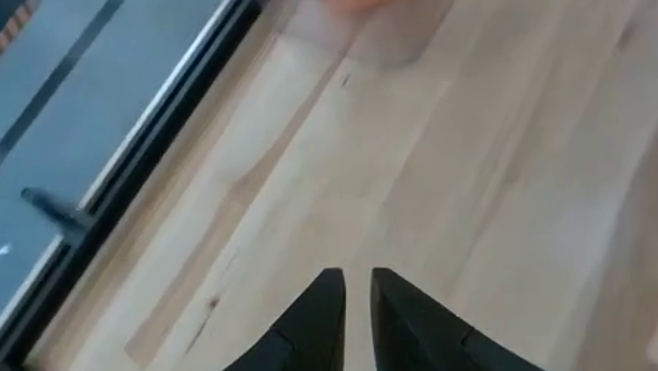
Any idea how far the surface at [117, 314] is from the surface at [53, 177] (inches)? A rough figure will do. Say it as you would aloud.
Answer: fifty-six inches
how far the surface at [434, 133] from the surface at [565, 298]
Measure in inches. A rough figure will do. Say it as you would aloud.
Answer: six inches
Where along the depth axis is the surface at [442, 49], counting from the camera (inches)? A rough figure will do. Say it as you would aloud.
Answer: fifteen inches
Taking 8 inches as the threshold, is the surface at [117, 314] beyond it from the camera? Return a boolean.
Answer: true
